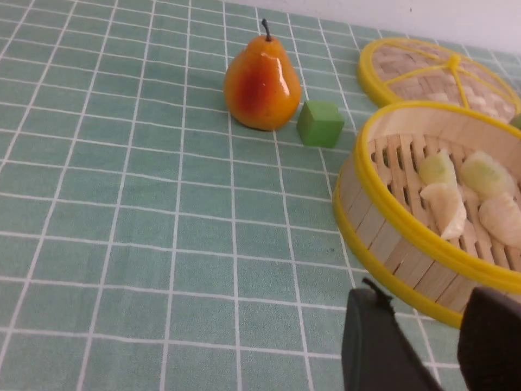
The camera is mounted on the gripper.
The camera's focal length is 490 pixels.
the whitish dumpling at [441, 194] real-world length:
5.1 cm
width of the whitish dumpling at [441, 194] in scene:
2.7 cm
